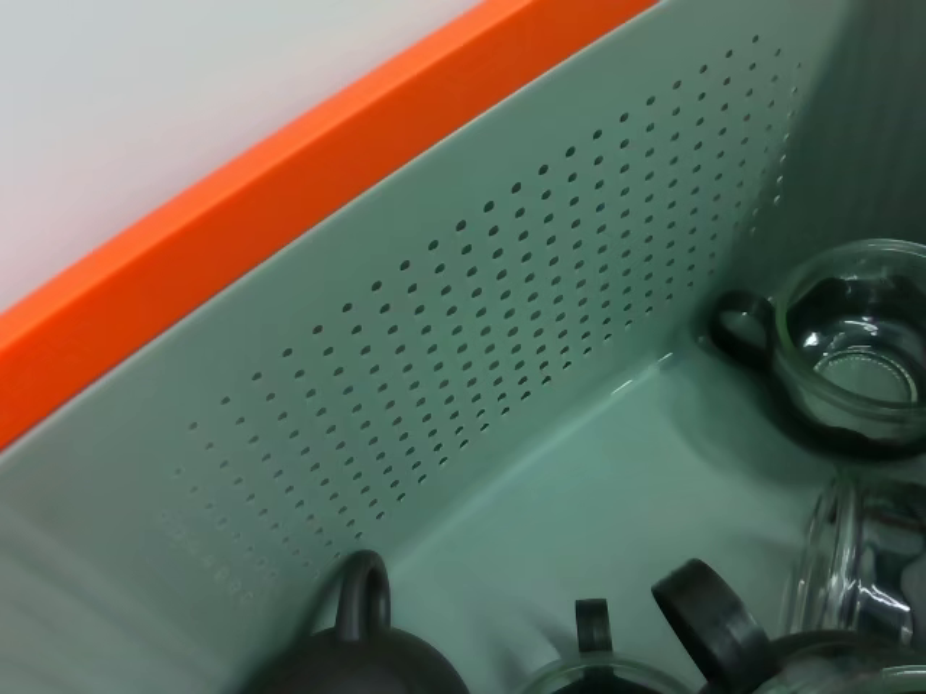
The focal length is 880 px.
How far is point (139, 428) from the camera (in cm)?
21.5
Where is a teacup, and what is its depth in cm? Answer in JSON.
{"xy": [847, 354], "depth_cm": 34.8}
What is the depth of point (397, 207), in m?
0.22
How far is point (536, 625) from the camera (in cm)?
31.5
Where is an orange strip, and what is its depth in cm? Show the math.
Location: (262, 203)
Edges: (268, 137), (323, 218)
Apparent size = sqrt((323 - 268)^2 + (218 - 137)^2) = 98 px
Real size ≈ 2.3 cm
Depth = focal length * real size / apparent size = 880 * 2.3 / 98 = 20.7 cm
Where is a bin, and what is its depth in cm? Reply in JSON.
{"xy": [478, 376], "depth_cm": 29.8}
